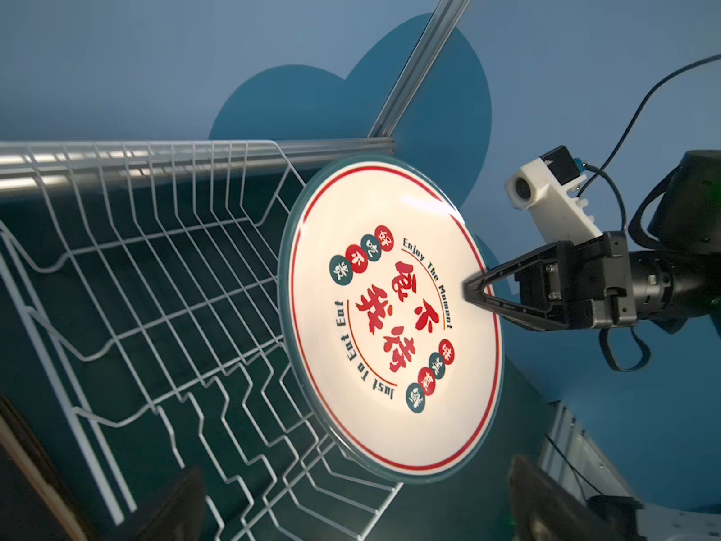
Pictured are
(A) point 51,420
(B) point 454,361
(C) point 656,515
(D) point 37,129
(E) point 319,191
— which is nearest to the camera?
(E) point 319,191

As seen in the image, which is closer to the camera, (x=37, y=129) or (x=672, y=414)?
(x=37, y=129)

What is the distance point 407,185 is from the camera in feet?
0.74

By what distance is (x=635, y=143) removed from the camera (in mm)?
513

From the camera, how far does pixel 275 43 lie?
42.3 cm

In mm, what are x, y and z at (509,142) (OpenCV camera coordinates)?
(291, -231, 613)

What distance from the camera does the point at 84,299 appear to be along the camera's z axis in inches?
12.24

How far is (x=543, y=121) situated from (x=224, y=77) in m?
0.54

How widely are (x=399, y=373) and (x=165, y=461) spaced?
255 millimetres

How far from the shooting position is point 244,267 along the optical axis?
43.1cm

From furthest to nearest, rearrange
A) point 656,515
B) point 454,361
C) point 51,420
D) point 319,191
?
point 656,515
point 51,420
point 454,361
point 319,191

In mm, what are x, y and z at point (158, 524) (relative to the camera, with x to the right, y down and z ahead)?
(-45, 53, 63)

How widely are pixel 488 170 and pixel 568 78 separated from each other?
0.576ft

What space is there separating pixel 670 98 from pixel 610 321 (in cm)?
47.1

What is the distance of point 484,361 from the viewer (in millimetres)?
236

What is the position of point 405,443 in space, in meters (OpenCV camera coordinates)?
(0.027, 0.096, 0.173)

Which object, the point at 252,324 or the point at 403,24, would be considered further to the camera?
the point at 403,24

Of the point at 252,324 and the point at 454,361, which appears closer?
the point at 454,361

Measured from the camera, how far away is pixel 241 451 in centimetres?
31.4

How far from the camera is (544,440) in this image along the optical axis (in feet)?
1.95

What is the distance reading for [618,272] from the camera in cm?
22.2

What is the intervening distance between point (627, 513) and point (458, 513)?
8.43 inches

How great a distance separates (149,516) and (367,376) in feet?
0.41
